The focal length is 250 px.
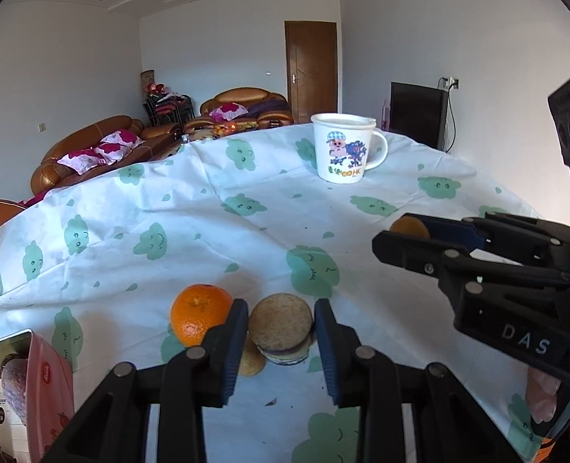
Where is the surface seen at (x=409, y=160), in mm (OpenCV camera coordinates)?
(203, -118, 357)

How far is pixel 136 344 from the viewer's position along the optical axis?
148mm

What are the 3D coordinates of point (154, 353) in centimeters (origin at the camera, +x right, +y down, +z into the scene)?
(-9.4, 8.7, 14.4)

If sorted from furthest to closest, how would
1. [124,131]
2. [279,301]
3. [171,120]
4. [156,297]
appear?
1. [171,120]
2. [124,131]
3. [156,297]
4. [279,301]

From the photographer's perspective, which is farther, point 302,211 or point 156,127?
point 156,127

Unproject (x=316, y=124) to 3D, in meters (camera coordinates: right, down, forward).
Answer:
(0.046, -0.154, 0.331)

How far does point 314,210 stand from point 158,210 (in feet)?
0.679

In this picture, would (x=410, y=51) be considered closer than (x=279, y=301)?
No

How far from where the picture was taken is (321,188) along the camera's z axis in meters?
0.349

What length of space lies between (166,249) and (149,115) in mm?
4195

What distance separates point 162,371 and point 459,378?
0.572ft

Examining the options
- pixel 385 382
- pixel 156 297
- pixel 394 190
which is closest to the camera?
pixel 385 382

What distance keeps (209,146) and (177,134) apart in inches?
128.70

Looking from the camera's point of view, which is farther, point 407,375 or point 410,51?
point 410,51

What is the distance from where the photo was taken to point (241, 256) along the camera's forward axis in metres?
0.228

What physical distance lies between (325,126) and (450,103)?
5.041 feet

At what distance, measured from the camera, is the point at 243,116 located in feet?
10.258

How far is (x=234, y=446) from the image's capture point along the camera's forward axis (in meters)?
0.095

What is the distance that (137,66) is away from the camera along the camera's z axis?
304.5cm

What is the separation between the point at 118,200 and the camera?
29.0 centimetres

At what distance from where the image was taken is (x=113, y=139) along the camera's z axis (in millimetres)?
2210

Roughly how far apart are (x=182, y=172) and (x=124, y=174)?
90 millimetres

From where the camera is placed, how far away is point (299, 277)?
20.0 centimetres
